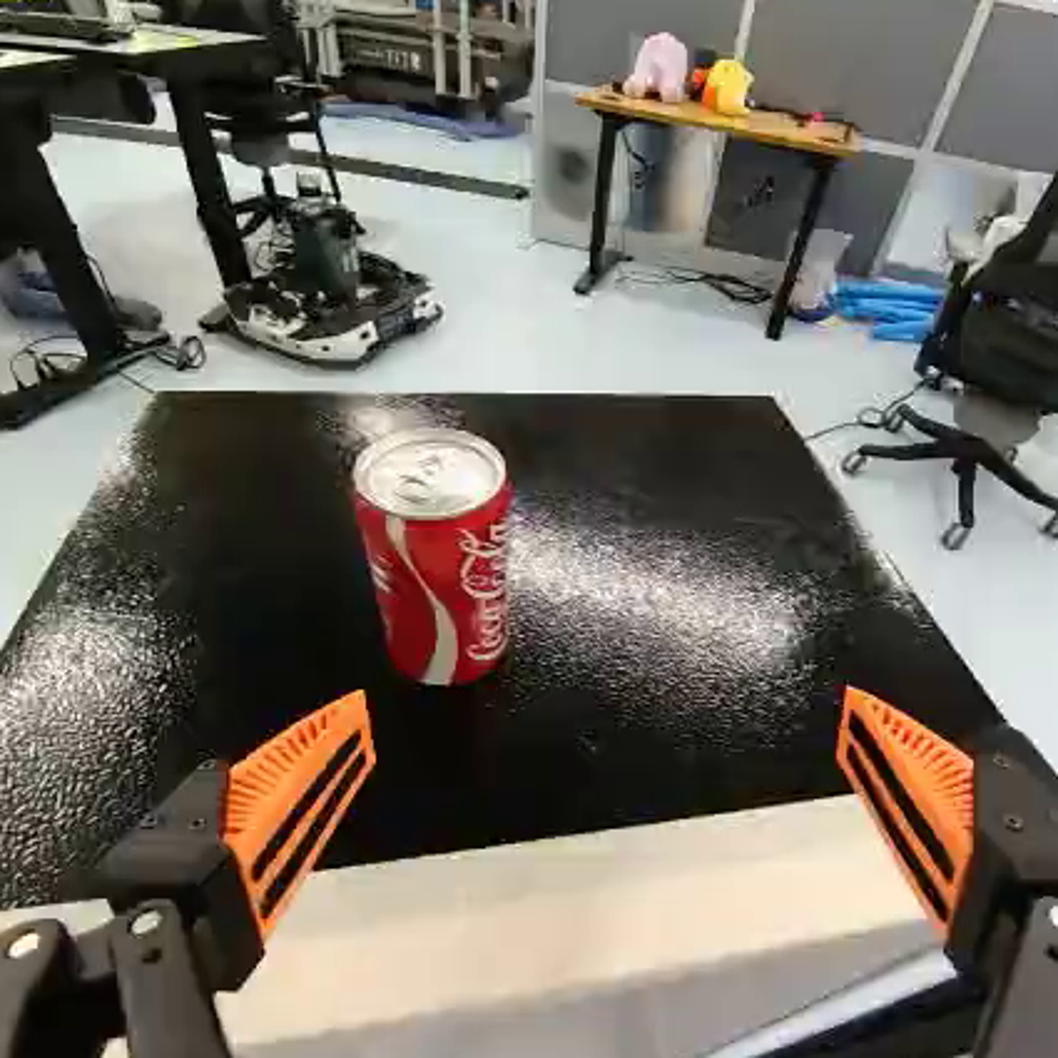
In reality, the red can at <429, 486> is 55 millimetres wide.
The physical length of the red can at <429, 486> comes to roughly 113 millimetres.
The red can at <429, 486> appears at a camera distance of 222 millimetres.
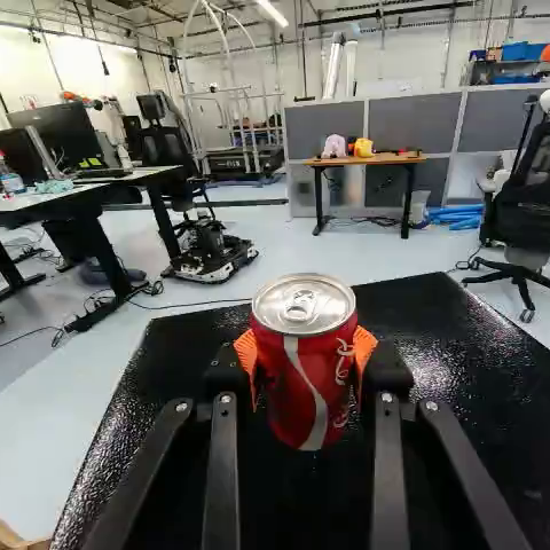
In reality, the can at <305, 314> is 53 millimetres wide.
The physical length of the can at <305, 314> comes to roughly 114 millimetres.
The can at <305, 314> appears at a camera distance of 145 millimetres.
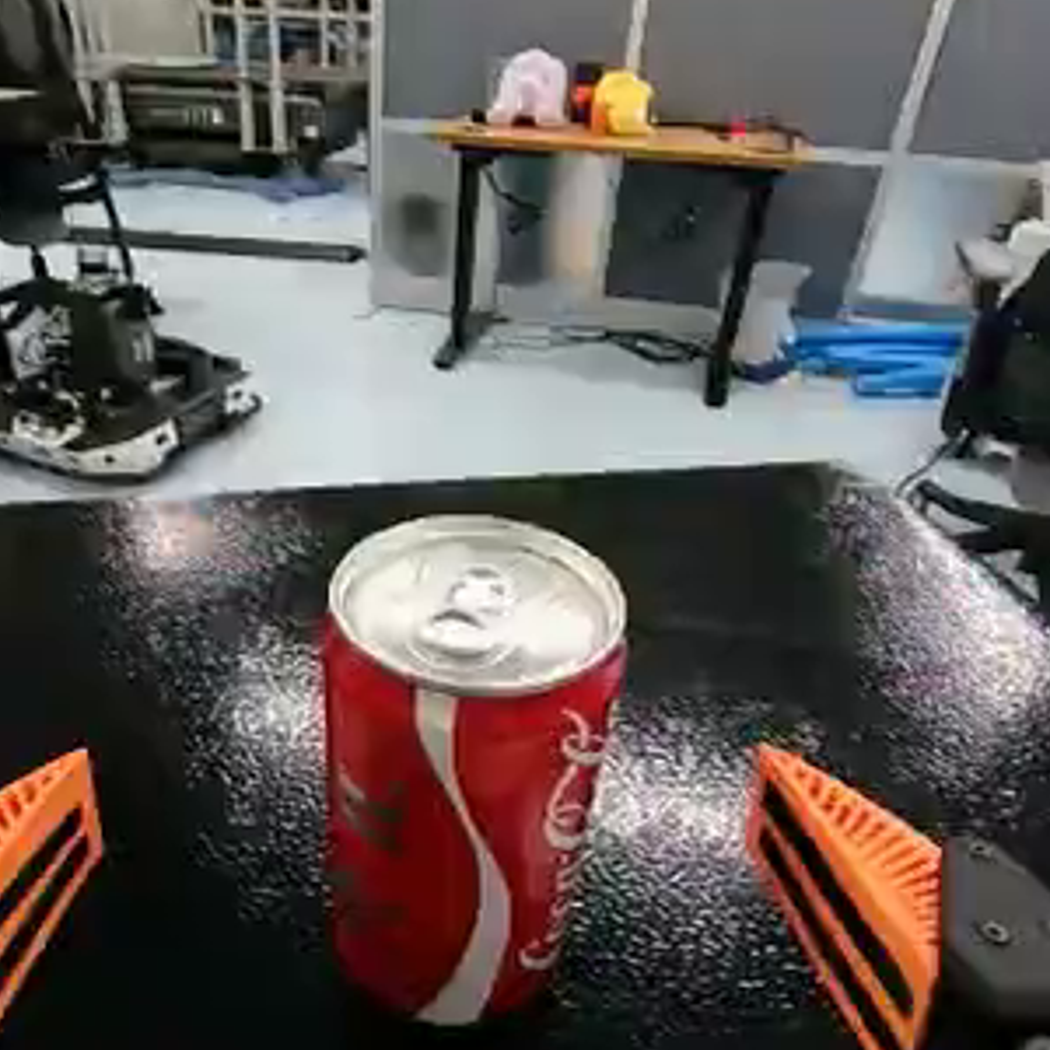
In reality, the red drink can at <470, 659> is 51 millimetres wide.
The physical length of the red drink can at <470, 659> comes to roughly 114 millimetres.
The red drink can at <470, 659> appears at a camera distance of 146 millimetres.
